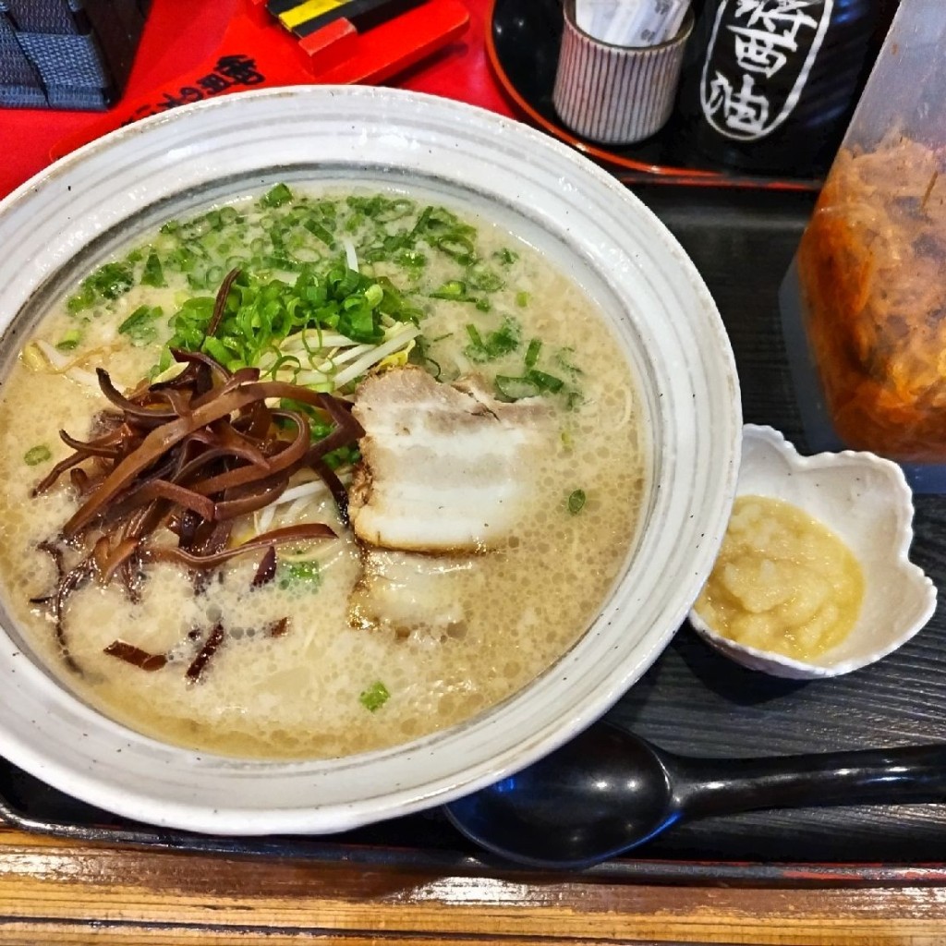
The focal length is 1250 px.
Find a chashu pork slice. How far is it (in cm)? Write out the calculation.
Location: (442, 463)
Endpoints: (353, 481), (548, 440)
Span in pixels = sqrt((548 - 353)**2 + (481 - 440)**2) = 199 px
Actual span ~ 6.0 cm
Distance = focal length * actual span / span in pixels = 1250 * 6.0 / 199 = 37.7 cm
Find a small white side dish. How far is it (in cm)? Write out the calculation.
Location: (864, 529)
Endpoints: (817, 454), (869, 662)
Span in pixels = sqrt((869 - 817)**2 + (662 - 454)**2) = 214 px
Actual span ~ 6.8 cm
Distance = focal length * actual span / span in pixels = 1250 * 6.8 / 214 = 39.7 cm
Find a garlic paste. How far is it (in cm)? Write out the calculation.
Location: (782, 581)
Endpoints: (727, 527), (842, 639)
Span in pixels = sqrt((842 - 727)**2 + (639 - 527)**2) = 161 px
Actual span ~ 5.0 cm
Distance = focal length * actual span / span in pixels = 1250 * 5.0 / 161 = 38.8 cm
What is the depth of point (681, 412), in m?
0.368
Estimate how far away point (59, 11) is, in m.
0.500
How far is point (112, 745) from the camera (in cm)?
32.8
